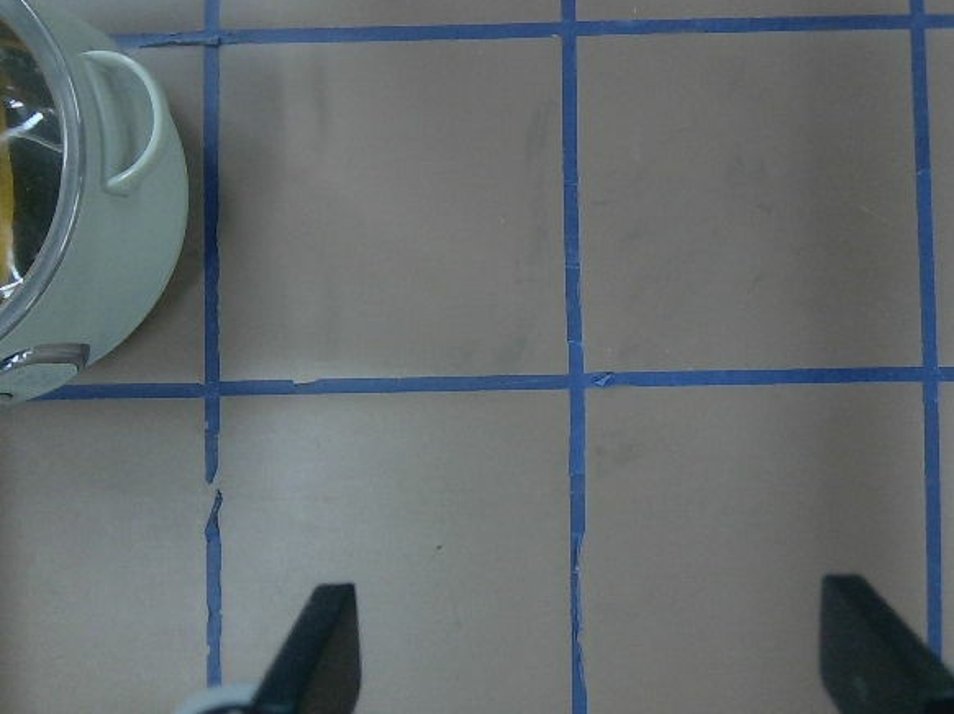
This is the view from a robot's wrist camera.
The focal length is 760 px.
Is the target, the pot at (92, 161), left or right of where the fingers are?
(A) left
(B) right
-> A
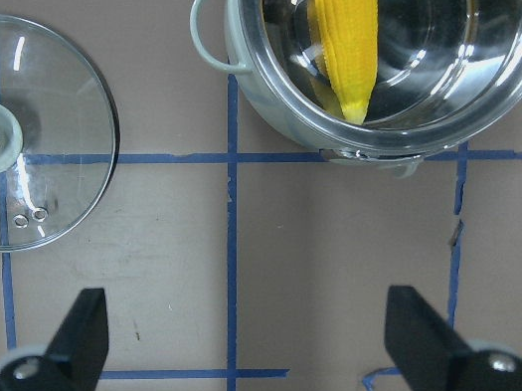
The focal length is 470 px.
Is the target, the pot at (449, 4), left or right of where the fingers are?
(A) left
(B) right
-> B
